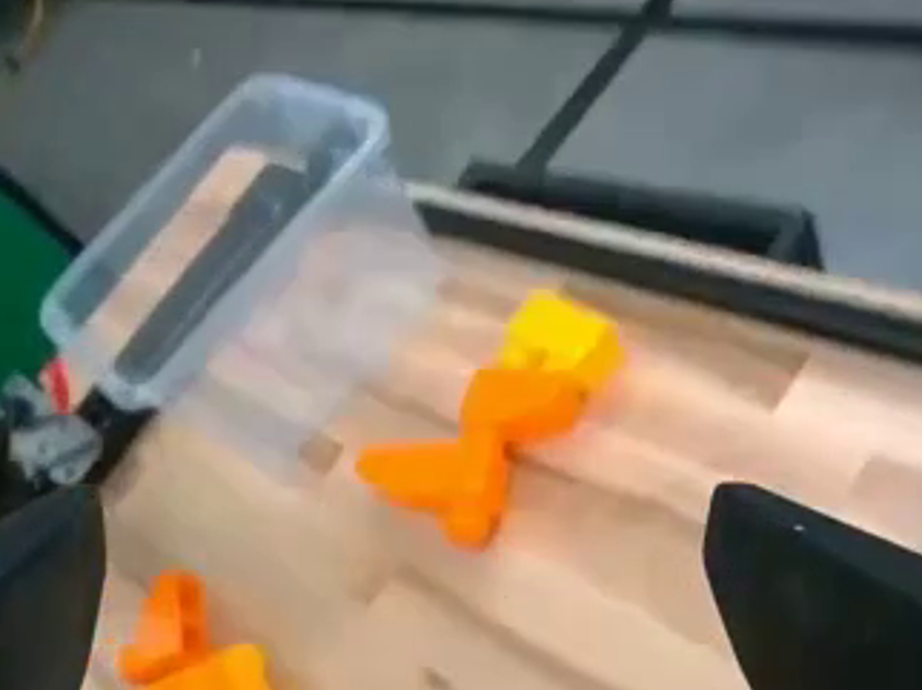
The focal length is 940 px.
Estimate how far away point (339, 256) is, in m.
0.617
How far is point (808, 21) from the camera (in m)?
1.836
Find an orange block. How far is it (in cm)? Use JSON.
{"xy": [167, 642], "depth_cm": 60.6}
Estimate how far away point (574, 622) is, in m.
0.507
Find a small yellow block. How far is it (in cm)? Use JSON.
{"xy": [562, 339], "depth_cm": 57.7}
